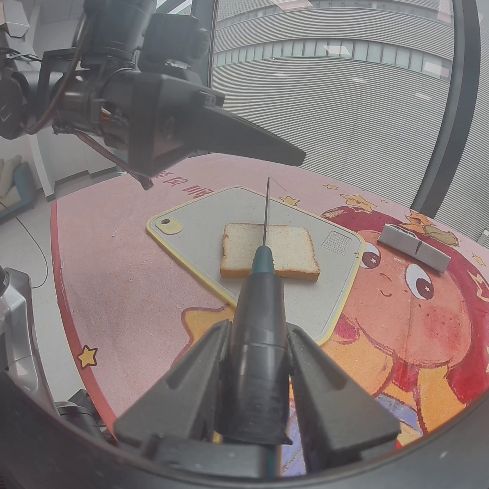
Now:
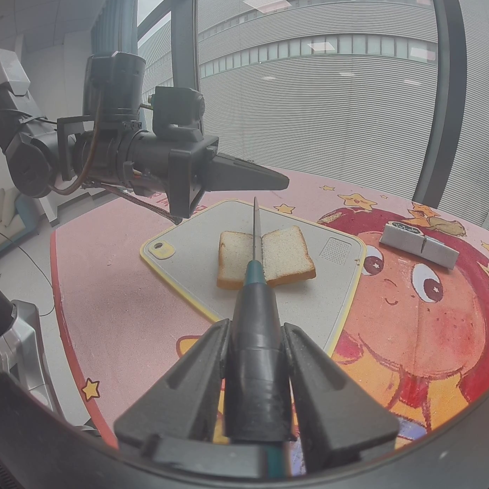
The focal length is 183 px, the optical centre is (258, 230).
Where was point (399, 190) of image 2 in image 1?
[398, 199]
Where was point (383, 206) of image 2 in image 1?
[382, 210]
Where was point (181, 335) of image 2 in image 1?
[187, 306]
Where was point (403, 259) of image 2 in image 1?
[398, 258]
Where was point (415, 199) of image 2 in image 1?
[413, 208]
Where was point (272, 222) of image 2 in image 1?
[279, 212]
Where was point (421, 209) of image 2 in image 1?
[417, 217]
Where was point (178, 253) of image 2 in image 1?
[186, 230]
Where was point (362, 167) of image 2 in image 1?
[364, 172]
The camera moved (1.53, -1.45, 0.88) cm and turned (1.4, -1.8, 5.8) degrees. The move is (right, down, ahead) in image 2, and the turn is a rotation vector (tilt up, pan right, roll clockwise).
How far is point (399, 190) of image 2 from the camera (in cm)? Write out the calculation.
In image 1: (398, 199)
Lens distortion: too large to triangulate
Depth by eye: about 70.3 cm
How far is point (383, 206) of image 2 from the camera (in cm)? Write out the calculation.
In image 1: (382, 210)
Lens distortion: too large to triangulate
Depth by eye: about 33.5 cm
